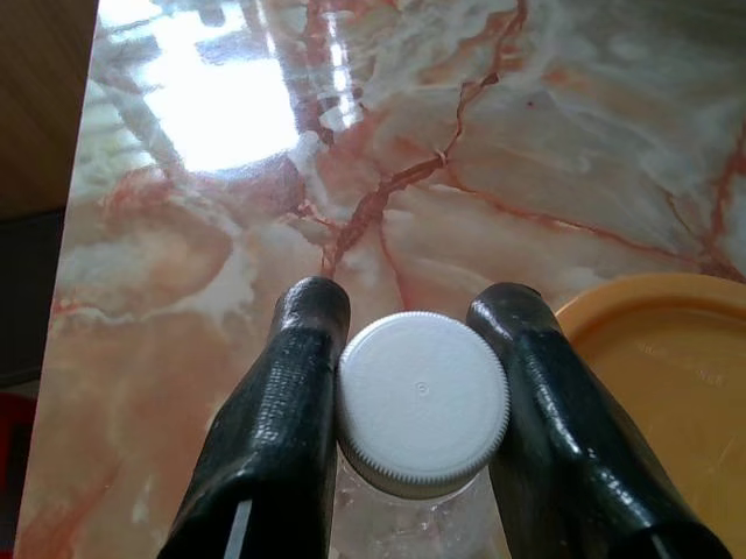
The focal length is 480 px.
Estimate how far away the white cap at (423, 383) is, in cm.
7.9
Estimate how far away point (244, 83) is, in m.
0.32
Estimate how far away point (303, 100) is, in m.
0.30
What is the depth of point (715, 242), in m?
0.23
